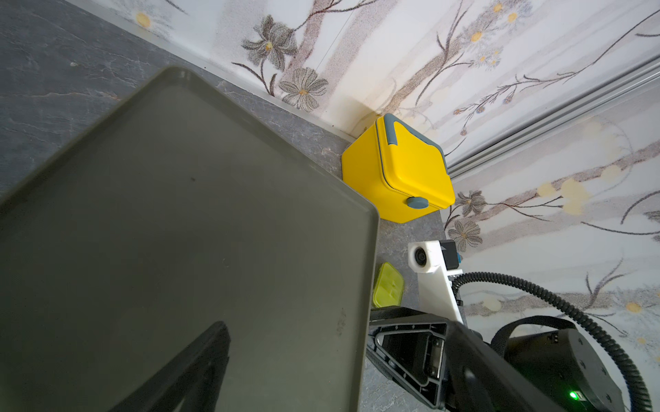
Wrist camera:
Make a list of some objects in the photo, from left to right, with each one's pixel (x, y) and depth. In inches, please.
gray tray: [179, 213], 5.0 in
yellow-green plastic container: [389, 287], 19.1 in
yellow lunch box: [398, 169], 16.4 in

